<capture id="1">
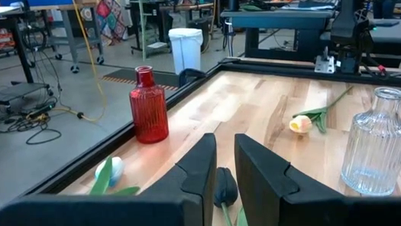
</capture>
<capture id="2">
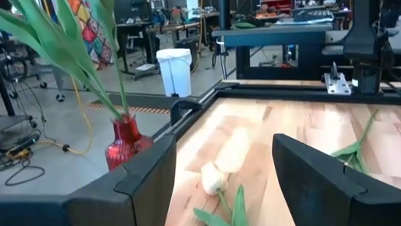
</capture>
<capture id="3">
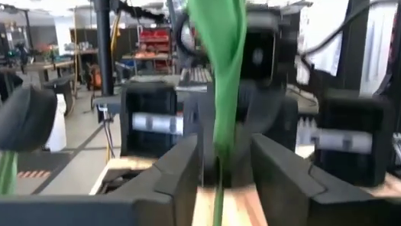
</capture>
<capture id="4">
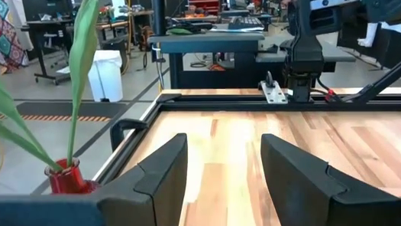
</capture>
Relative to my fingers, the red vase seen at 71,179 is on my left.
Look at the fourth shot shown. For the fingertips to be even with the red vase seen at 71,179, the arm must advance 9.4 centimetres.
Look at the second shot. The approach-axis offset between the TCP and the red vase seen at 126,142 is 15.8 centimetres.
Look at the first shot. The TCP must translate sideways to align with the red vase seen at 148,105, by 10.0 centimetres to the left.
